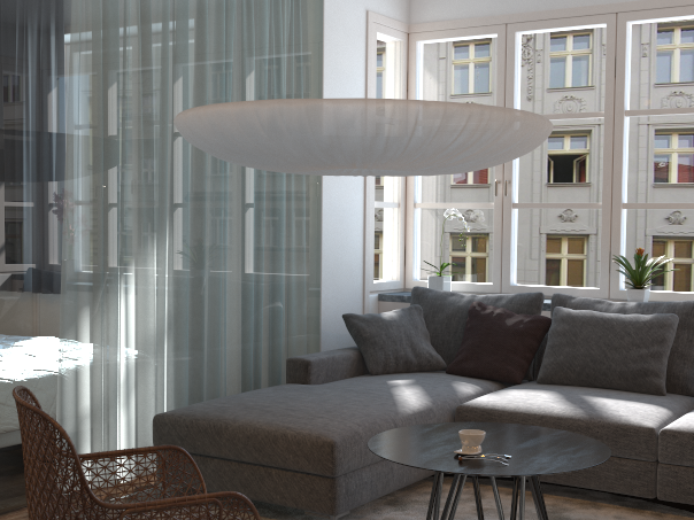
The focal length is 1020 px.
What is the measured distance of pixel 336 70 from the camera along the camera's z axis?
5.90 m

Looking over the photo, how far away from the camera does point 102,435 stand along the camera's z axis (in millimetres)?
4470

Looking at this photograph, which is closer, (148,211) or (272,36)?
(148,211)

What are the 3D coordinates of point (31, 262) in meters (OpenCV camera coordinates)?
(-1.27, 0.01, 4.13)

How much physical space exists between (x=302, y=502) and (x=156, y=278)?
1.32 metres

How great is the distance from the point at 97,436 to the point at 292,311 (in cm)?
149

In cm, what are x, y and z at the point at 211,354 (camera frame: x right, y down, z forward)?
(-67, 47, 506)

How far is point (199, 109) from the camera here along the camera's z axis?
358cm

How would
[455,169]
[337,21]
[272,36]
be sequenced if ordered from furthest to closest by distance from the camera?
[337,21]
[272,36]
[455,169]

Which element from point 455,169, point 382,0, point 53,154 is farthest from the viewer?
point 382,0

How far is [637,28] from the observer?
6126 cm

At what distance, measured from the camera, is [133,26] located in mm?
4568

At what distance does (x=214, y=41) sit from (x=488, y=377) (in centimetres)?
219

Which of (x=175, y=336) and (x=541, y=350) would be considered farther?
(x=541, y=350)

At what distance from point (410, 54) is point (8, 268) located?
335 centimetres

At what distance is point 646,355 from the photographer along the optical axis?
4.91m

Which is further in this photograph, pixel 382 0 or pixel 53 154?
pixel 382 0

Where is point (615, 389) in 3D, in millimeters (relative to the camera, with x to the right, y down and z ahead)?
(1329, 643, 4973)

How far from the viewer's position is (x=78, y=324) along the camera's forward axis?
4.34 meters

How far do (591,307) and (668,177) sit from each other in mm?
57771

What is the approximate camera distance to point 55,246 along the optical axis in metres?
4.23

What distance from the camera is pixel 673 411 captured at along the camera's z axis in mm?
4539

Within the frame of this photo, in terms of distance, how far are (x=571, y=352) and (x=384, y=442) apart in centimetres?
184
